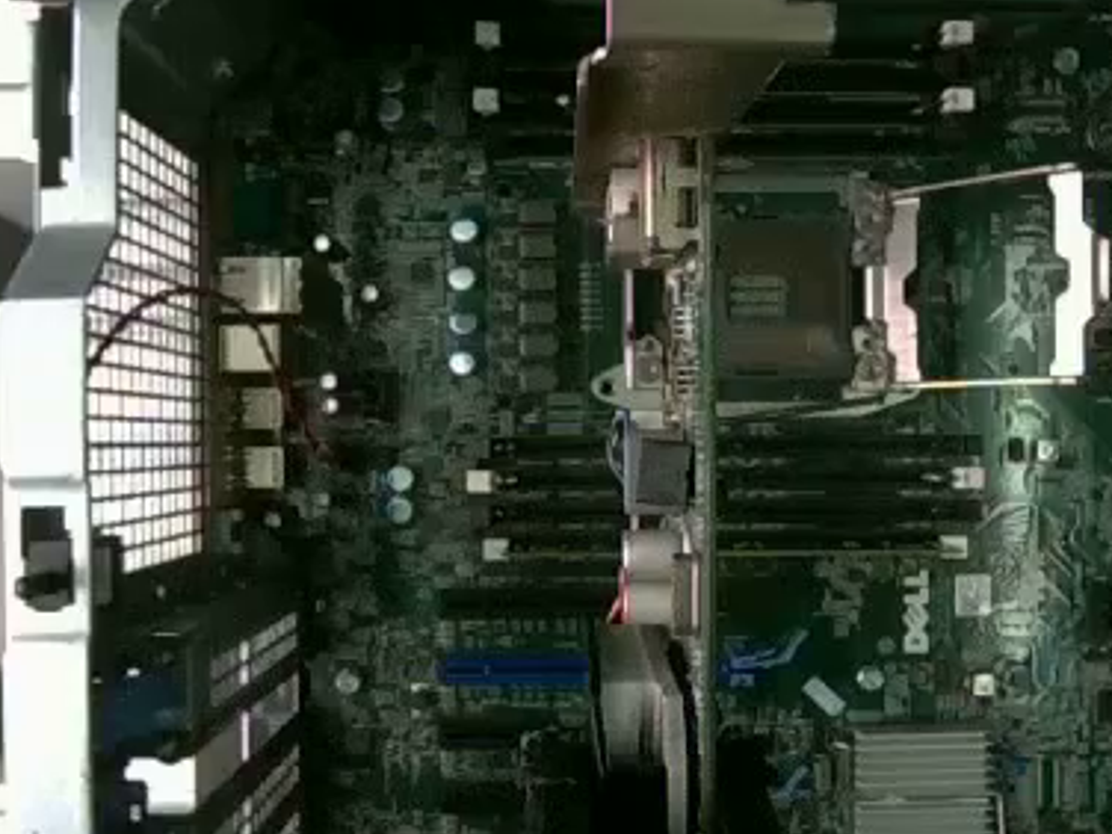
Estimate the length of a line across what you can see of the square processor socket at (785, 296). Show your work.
True size ≈ 5.0 cm
Opposite edges: (784, 221), (787, 380)
Apparent size = √((787 - 784)² + (380 - 221)²) = 159 px
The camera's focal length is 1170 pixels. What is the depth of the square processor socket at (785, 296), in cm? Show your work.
Distance = focal length · true size / apparent size = 1170 · 5.0 / 159 = 36.8 cm
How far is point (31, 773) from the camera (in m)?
0.218
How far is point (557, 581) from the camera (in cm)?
36.5
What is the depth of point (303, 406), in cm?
36.0
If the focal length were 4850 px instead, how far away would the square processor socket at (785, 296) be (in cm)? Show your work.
Distance = focal length · true size / apparent size = 4850 · 5.0 / 159 = 152.5 cm
